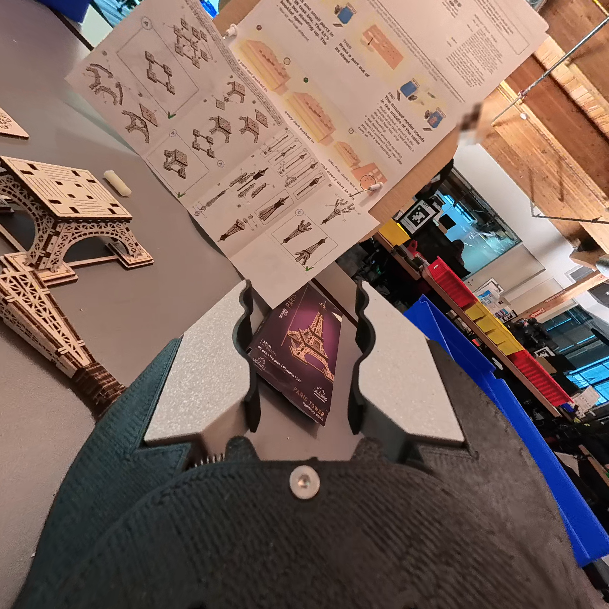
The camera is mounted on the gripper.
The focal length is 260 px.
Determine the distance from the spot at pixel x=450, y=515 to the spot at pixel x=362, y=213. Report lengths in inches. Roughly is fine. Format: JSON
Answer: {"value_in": 12}
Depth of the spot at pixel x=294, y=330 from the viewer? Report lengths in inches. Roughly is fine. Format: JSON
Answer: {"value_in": 11}
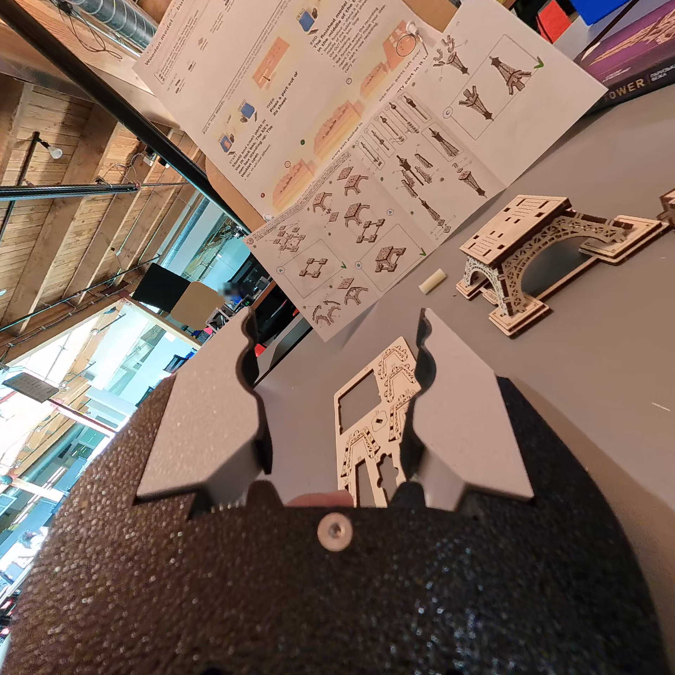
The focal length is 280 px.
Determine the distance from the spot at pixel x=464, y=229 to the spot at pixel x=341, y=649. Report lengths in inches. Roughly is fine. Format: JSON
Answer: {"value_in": 13}
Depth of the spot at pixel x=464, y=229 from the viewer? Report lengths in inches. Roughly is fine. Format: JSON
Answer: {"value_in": 12}
